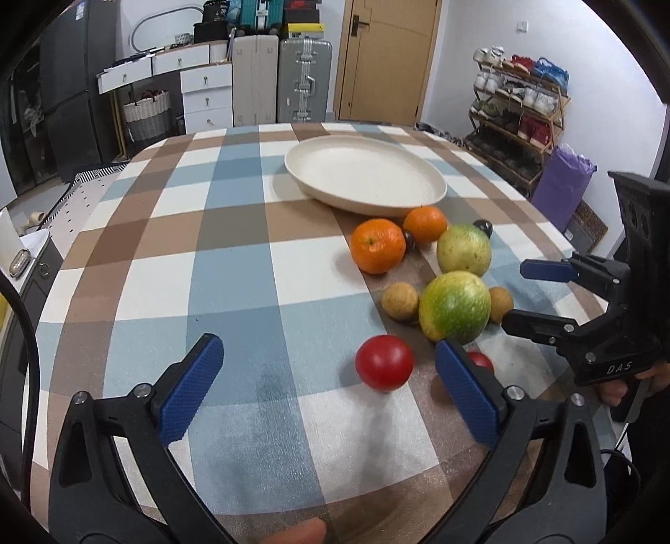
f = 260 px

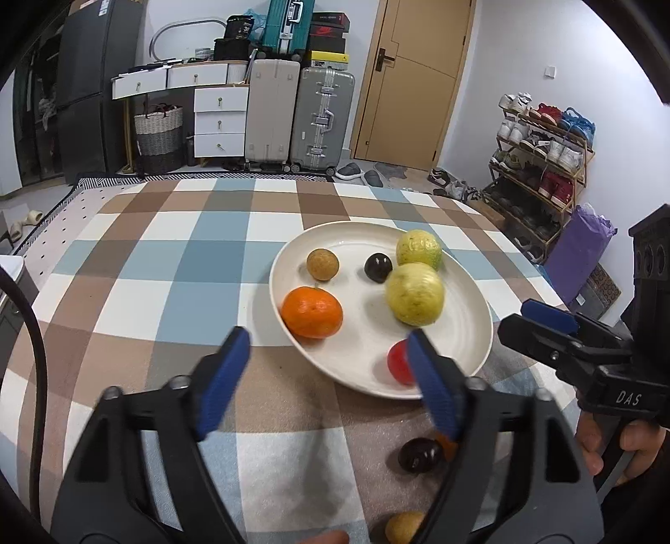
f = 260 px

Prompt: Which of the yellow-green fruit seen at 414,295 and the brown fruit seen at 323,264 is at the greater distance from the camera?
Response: the brown fruit

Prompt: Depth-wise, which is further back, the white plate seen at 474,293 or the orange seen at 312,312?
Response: the white plate

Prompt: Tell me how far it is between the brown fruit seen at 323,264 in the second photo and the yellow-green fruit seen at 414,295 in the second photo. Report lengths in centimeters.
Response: 9 centimeters

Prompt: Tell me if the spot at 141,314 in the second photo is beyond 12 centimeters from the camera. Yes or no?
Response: yes

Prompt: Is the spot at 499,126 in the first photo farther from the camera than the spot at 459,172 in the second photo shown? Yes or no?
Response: no

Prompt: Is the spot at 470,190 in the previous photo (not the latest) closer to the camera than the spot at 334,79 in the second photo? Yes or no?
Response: yes

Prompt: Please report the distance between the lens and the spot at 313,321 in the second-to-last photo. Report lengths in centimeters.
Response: 18 centimeters

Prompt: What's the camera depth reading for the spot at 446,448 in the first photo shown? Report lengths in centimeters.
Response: 11 centimeters

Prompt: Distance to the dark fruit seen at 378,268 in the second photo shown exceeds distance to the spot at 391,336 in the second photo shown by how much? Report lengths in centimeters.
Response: 4 centimeters

